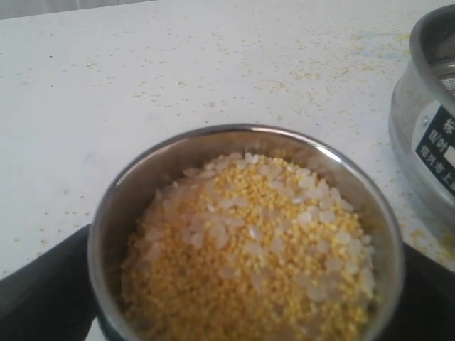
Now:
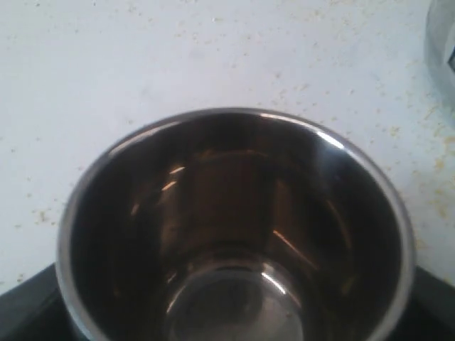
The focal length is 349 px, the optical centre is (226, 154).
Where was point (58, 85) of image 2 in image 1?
out of view
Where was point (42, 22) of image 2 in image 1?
out of view
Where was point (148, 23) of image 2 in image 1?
[106, 81]
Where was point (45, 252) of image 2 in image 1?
out of view
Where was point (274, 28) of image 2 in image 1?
[238, 98]
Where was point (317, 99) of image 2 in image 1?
hidden
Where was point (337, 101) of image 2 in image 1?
hidden
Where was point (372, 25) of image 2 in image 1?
[336, 103]
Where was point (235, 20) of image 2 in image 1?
[199, 86]
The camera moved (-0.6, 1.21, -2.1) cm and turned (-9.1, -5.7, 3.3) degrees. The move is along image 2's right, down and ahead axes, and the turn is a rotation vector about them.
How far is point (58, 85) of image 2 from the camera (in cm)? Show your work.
Same point in image 1: out of view, so can't triangulate
Estimated depth ≈ 24.2 cm
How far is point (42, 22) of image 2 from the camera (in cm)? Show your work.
Same point in image 1: out of view, so can't triangulate
Estimated depth ≈ 29.9 cm
